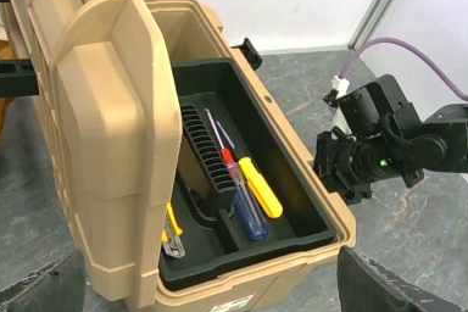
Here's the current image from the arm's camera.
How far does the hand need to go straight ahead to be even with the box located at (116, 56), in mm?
122 mm.
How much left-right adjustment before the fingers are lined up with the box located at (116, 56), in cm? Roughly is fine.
5 cm to the left.
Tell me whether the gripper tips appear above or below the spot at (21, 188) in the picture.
Below.
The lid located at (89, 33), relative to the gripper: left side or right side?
Left.
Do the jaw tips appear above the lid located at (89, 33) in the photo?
No.
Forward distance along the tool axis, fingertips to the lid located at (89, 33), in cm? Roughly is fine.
13 cm.
